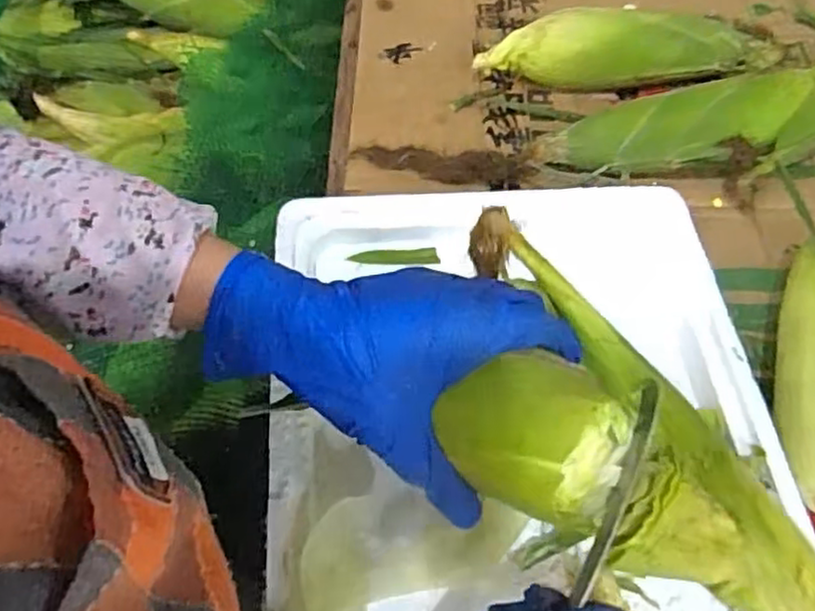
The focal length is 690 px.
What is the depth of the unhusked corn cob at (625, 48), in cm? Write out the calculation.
Endpoints: (473, 58), (781, 56)
True size ≈ 28.3 cm
Apparent size = sqrt((781 - 473)^2 + (58 - 56)^2) = 308 px
Depth = focal length * true size / apparent size = 690 * 28.3 / 308 = 63.4 cm
